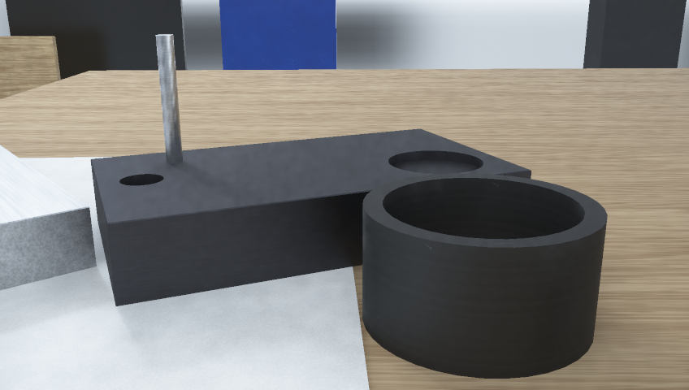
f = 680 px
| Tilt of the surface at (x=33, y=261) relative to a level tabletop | 90 deg |
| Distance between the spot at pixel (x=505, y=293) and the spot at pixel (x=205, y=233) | 13 cm |
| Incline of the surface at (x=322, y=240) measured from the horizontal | 90 deg |
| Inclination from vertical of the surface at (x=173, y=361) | 90 deg |
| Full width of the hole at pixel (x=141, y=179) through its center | 2 cm |
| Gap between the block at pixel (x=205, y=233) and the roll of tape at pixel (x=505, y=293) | 2 cm |
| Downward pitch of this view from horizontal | 17 deg |
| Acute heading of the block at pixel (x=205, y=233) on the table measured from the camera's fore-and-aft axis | 67 deg |
